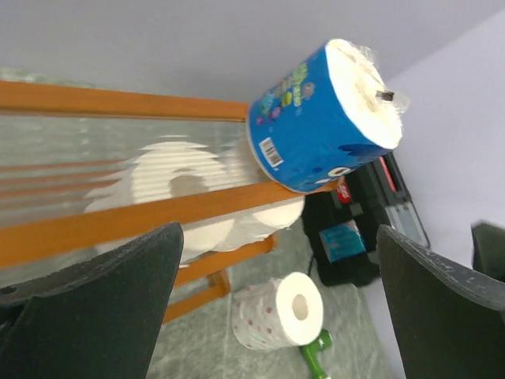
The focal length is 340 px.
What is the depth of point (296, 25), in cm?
57.6
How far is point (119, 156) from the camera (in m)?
0.27
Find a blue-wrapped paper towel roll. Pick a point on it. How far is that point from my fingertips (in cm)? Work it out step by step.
Where the fingertips would meet: at (277, 231), depth ≈ 14.9 cm
Blue-wrapped paper towel roll: at (323, 126), depth ≈ 27.1 cm
Forward = object depth - fingertip depth = 27.1 - 14.9 = 12.2 cm
Right of the fingertips ≈ 3.2 cm
Down from the fingertips ≈ -6.9 cm
Straight-line distance = √(forward² + right² + down²) = √(12.2² + 3.2² + (-6.9)²) = 14.4 cm
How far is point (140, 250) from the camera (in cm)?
10.9
